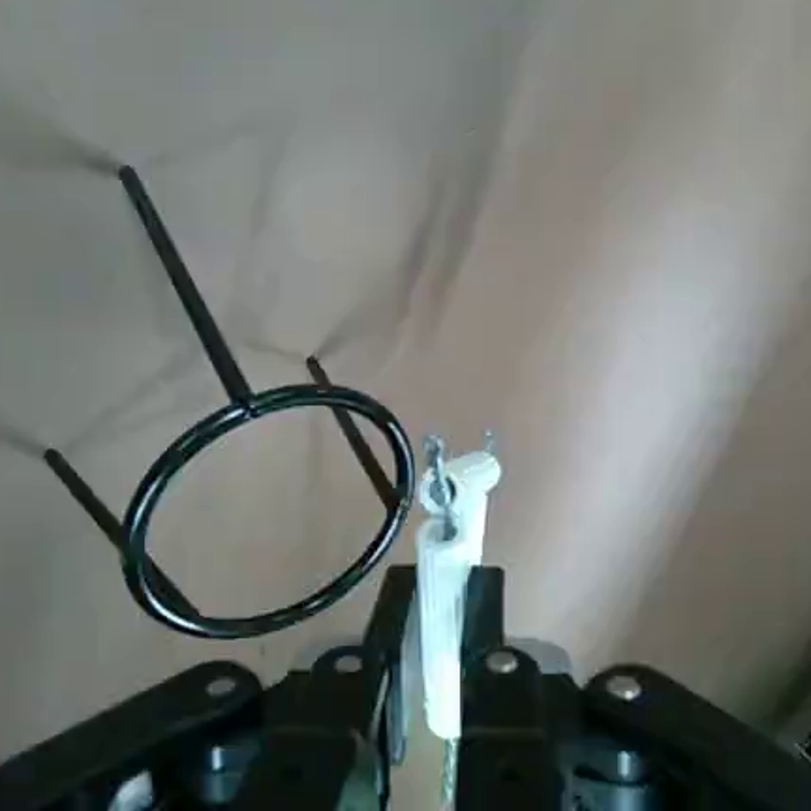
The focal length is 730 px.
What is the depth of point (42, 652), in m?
0.316
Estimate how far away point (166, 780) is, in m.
0.098
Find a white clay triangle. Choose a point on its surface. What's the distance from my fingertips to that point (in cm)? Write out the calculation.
Where the fingertips would meet: pixel (447, 607), depth ~ 15.6 cm
White clay triangle: pixel (443, 560), depth ~ 14.3 cm
Forward = object depth - fingertip depth = 14.3 - 15.6 = -1.3 cm
Right of the fingertips ~ 0.0 cm
Down from the fingertips ~ -1.3 cm
Distance = sqrt(forward**2 + right**2 + down**2) = sqrt((-1.3)**2 + 0.0**2 + (-1.3)**2) = 1.8 cm
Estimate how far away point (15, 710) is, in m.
0.322
